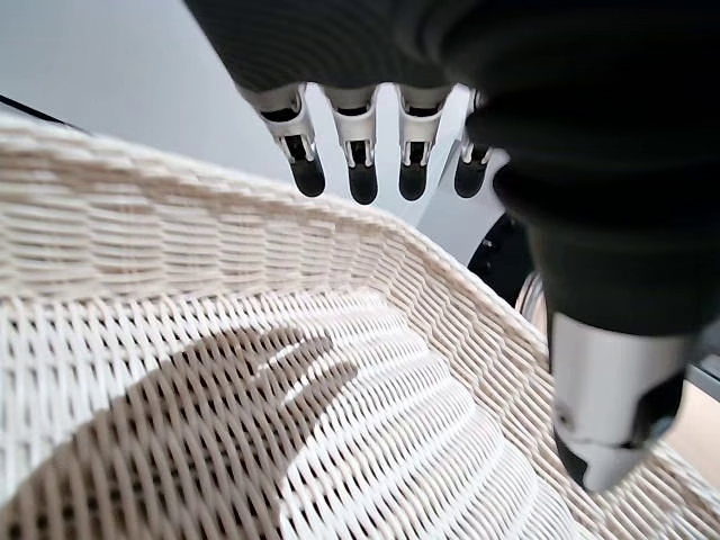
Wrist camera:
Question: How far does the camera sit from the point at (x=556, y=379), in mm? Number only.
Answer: 73

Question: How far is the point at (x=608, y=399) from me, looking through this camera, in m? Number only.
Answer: 0.066

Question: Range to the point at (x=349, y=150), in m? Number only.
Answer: 0.147

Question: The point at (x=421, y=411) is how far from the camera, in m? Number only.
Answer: 0.233

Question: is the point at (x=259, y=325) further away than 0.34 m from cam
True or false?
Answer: false

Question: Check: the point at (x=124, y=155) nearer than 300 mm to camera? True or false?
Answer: true

